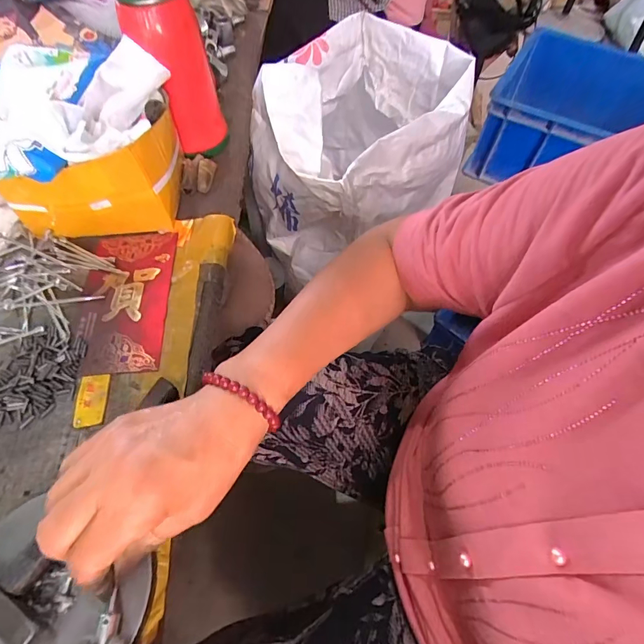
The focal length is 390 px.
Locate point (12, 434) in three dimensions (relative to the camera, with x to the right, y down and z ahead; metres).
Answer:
(-0.252, 0.092, 0.320)

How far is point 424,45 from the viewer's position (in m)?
0.638

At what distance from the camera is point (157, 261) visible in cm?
41.1

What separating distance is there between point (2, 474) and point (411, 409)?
15.50 inches

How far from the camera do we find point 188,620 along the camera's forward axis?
2.360 feet

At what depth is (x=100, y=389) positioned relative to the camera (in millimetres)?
340

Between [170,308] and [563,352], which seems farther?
[170,308]

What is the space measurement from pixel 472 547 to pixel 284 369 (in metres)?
0.184

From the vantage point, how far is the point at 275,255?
0.899 meters

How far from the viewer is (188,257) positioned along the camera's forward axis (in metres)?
0.413

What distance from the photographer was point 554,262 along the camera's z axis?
242 mm

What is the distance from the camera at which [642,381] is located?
19.5cm

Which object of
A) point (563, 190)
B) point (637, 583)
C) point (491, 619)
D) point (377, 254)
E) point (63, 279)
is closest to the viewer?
point (637, 583)

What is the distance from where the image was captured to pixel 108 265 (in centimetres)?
40.4

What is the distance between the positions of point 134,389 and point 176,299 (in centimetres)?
9.7

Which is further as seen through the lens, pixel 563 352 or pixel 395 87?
pixel 395 87

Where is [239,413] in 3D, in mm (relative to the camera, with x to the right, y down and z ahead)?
(-56, 61, 265)

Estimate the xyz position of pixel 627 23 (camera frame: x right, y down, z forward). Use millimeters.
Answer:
(1550, -1518, 1998)

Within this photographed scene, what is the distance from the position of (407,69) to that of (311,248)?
13.74 inches

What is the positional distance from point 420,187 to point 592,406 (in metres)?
0.469

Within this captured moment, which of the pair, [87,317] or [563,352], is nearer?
[563,352]

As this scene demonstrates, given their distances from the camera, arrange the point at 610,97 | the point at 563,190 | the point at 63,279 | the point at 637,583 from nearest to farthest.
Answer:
the point at 637,583
the point at 563,190
the point at 63,279
the point at 610,97

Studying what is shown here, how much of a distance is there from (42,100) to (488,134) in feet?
2.050
